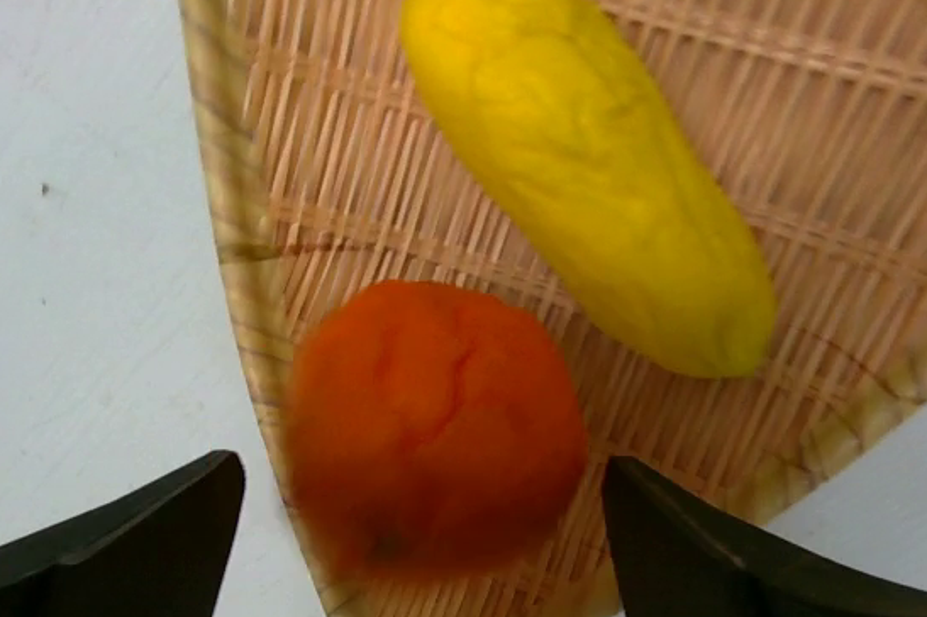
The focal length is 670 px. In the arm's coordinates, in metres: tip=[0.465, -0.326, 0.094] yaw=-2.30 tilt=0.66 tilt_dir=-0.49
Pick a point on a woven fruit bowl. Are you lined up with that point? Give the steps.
Woven fruit bowl: pixel (834, 100)
Where the gripper would land if it went straight down: (419, 469)
Error right in the image ≈ 0.093 m
Error up in the image ≈ 0.083 m
Image right, in the arm's axes = (cos(yaw), sin(yaw)) = (cos(-2.30), sin(-2.30)) = (-0.666, -0.746)
Image up, in the arm's axes = (-sin(yaw), cos(yaw)) = (0.746, -0.666)
Move = error right × image right + error up × image up = 0.093 × (-0.666, -0.746) + 0.083 × (0.746, -0.666) = (0.000, -0.125) m
Goal = tip + move = (0.465, -0.326) + (0.000, -0.125) = (0.465, -0.451) m
Distance to move = √(0.000² + (-0.125)²) = 0.125 m
Lined up (within 0.02 m)? 0.125 ≥ 0.02, so no
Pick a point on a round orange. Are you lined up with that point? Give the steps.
Round orange: pixel (434, 438)
Where the gripper would land if it went straight down: (419, 469)
Error right in the image ≈ 0.005 m
Error up in the image ≈ 0.010 m
Image right, in the arm's axes = (cos(yaw), sin(yaw)) = (cos(-2.30), sin(-2.30)) = (-0.666, -0.746)
Image up, in the arm's axes = (-sin(yaw), cos(yaw)) = (0.746, -0.666)
Move = error right × image right + error up × image up = 0.005 × (-0.666, -0.746) + 0.010 × (0.746, -0.666) = (0.004, -0.010) m
Goal = tip + move = (0.465, -0.326) + (0.004, -0.010) = (0.469, -0.336) m
Distance to move = √(0.004² + (-0.010)²) = 0.011 m
Lined up (within 0.02 m)? 0.011 < 0.02, so yes
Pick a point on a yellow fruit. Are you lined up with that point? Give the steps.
Yellow fruit: pixel (536, 92)
Where the gripper would land if it went straight down: (419, 469)
Error right in the image ≈ 0.023 m
Error up in the image ≈ 0.081 m
Image right, in the arm's axes = (cos(yaw), sin(yaw)) = (cos(-2.30), sin(-2.30)) = (-0.666, -0.746)
Image up, in the arm's axes = (-sin(yaw), cos(yaw)) = (0.746, -0.666)
Move = error right × image right + error up × image up = 0.023 × (-0.666, -0.746) + 0.081 × (0.746, -0.666) = (0.045, -0.071) m
Goal = tip + move = (0.465, -0.326) + (0.045, -0.071) = (0.510, -0.397) m
Distance to move = √(0.045² + (-0.071)²) = 0.084 m
Lined up (within 0.02 m)? 0.084 ≥ 0.02, so no
